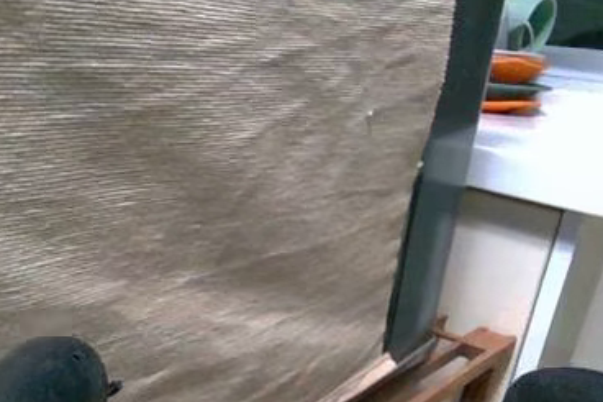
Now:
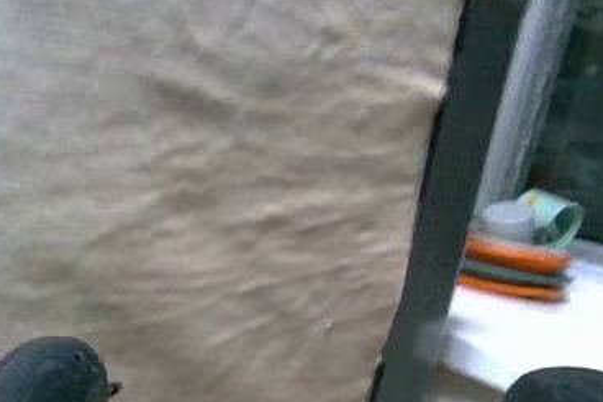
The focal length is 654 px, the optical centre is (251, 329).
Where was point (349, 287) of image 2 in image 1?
[390, 59]
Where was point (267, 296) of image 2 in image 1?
[298, 67]
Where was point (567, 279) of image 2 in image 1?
[543, 87]
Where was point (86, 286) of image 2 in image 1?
[47, 41]
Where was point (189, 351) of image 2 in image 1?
[207, 154]
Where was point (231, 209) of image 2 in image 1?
out of view
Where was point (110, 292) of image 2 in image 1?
[87, 54]
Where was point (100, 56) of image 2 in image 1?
out of view
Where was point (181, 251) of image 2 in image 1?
out of view
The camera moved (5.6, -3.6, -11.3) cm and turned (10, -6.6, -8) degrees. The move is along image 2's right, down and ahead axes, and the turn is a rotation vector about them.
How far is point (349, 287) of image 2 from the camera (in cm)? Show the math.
In image 1: (390, 59)
Lens distortion: small
Corrected for the turn = (390, 59) rotated by (-10, 6.6, 8) degrees = (490, 204)
Parallax in x = 490 - 349 = 141 px
Pixels from centre = 490 - 251 = 239 px
Depth = (focal length * move right - pixels from centre * move ahead) / parallax = (654 * 5.6 - 239 * (-11.3)) / 141 = (3662.4 - (-2700.7)) / 141 = 6363.1 / 141 = 45.1 cm
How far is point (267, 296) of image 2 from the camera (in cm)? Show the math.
In image 1: (298, 67)
Lens distortion: small
Corrected for the turn = (298, 67) rotated by (-10, 6.6, 8) degrees = (398, 202)
Parallax in x = 398 - 267 = 131 px
Pixels from centre = 398 - 251 = 147 px
Depth = (focal length * move right - pixels from centre * move ahead) / parallax = (654 * 5.6 - 147 * (-11.3)) / 131 = (3662.4 - (-1661.1)) / 131 = 5323.5 / 131 = 40.6 cm
